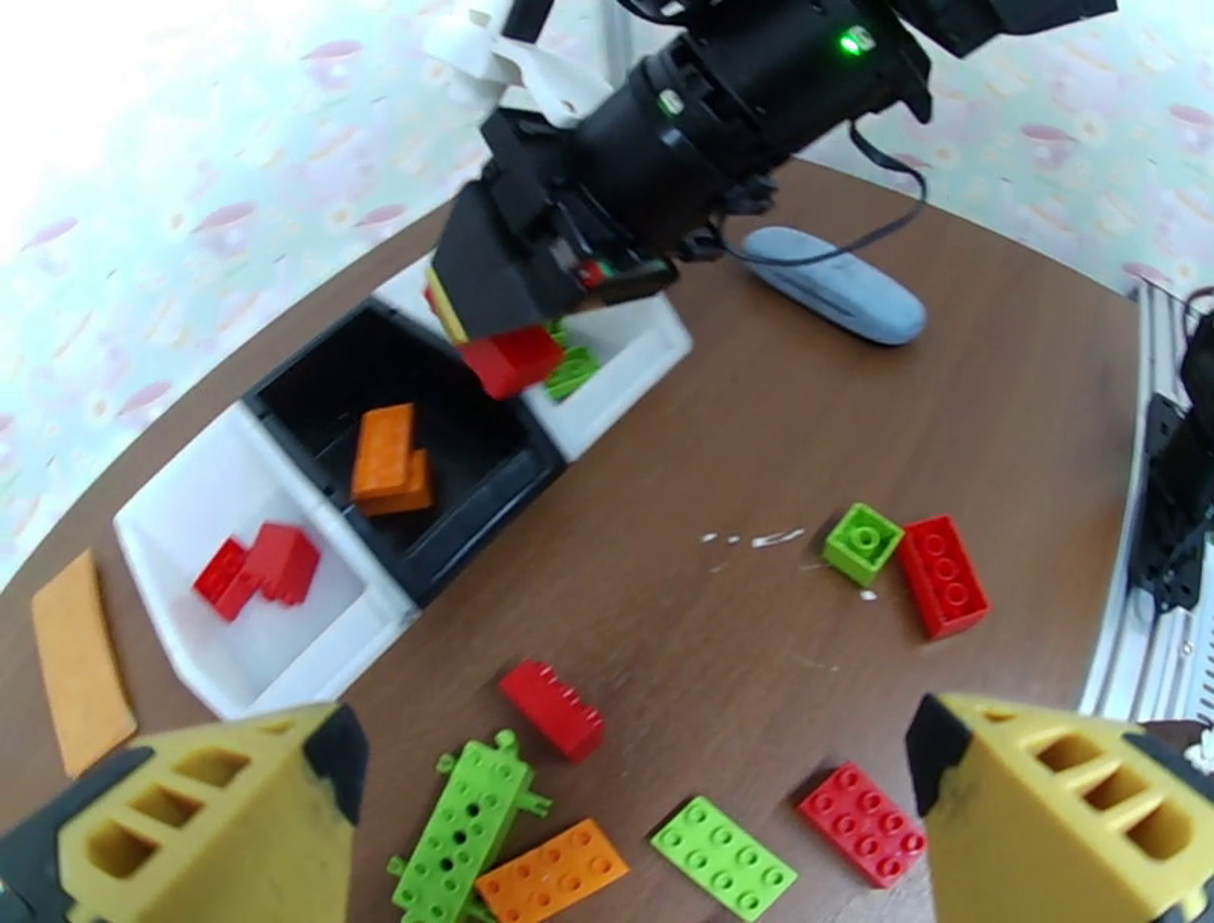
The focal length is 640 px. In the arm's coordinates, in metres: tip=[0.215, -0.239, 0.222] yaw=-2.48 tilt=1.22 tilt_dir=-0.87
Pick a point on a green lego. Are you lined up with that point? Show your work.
Green lego: pixel (701, 841)
Spot straight below the gripper: (681, 852)
Offset right in the image ~ 0.009 m
Offset up in the image ~ 0.005 m
Image right, in the arm's axes = (cos(yaw), sin(yaw)) = (cos(-2.48), sin(-2.48)) = (-0.789, -0.614)
Image up, in the arm's axes = (-sin(yaw), cos(yaw)) = (0.614, -0.789)
Move = offset right * image right + offset up * image up = 0.009 * (-0.789, -0.614) + 0.005 * (0.614, -0.789) = (-0.004, -0.009) m
Target = tip + move = (0.215, -0.239) + (-0.004, -0.009) = (0.211, -0.248) m
Distance to move = sqrt((-0.004)**2 + (-0.009)**2) = 0.010 m
Lined up (within 0.02 m)? 0.010 < 0.02, so yes
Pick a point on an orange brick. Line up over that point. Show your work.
Orange brick: pixel (386, 434)
Spot straight below the gripper: (681, 852)
Offset right in the image ~ -0.166 m
Offset up in the image ~ 0.232 m
Image right, in the arm's axes = (cos(yaw), sin(yaw)) = (cos(-2.48), sin(-2.48)) = (-0.789, -0.614)
Image up, in the arm's axes = (-sin(yaw), cos(yaw)) = (0.614, -0.789)
Move = offset right * image right + offset up * image up = -0.166 * (-0.789, -0.614) + 0.232 * (0.614, -0.789) = (0.273, -0.081) m
Target = tip + move = (0.215, -0.239) + (0.273, -0.081) = (0.488, -0.320) m
Distance to move = sqrt(0.273**2 + (-0.081)**2) = 0.285 m
Lined up to begin with (within 0.02 m)? 0.285 >= 0.02, so no
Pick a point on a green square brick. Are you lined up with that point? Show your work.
Green square brick: pixel (862, 542)
Spot straight below the gripper: (681, 852)
Offset right in the image ~ 0.110 m
Offset up in the image ~ 0.158 m
Image right, in the arm's axes = (cos(yaw), sin(yaw)) = (cos(-2.48), sin(-2.48)) = (-0.789, -0.614)
Image up, in the arm's axes = (-sin(yaw), cos(yaw)) = (0.614, -0.789)
Move = offset right * image right + offset up * image up = 0.110 * (-0.789, -0.614) + 0.158 * (0.614, -0.789) = (0.010, -0.192) m
Target = tip + move = (0.215, -0.239) + (0.010, -0.192) = (0.225, -0.431) m
Distance to move = sqrt(0.010**2 + (-0.192)**2) = 0.192 m
Lined up (within 0.02 m)? 0.192 >= 0.02, so no
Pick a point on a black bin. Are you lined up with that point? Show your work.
Black bin: pixel (372, 360)
Spot straight below the gripper: (681, 852)
Offset right in the image ~ -0.195 m
Offset up in the image ~ 0.303 m
Image right, in the arm's axes = (cos(yaw), sin(yaw)) = (cos(-2.48), sin(-2.48)) = (-0.789, -0.614)
Image up, in the arm's axes = (-sin(yaw), cos(yaw)) = (0.614, -0.789)
Move = offset right * image right + offset up * image up = -0.195 * (-0.789, -0.614) + 0.303 * (0.614, -0.789) = (0.340, -0.119) m
Target = tip + move = (0.215, -0.239) + (0.340, -0.119) = (0.555, -0.358) m
Distance to move = sqrt(0.340**2 + (-0.119)**2) = 0.360 m
Lined up (within 0.02 m)? 0.360 >= 0.02, so no
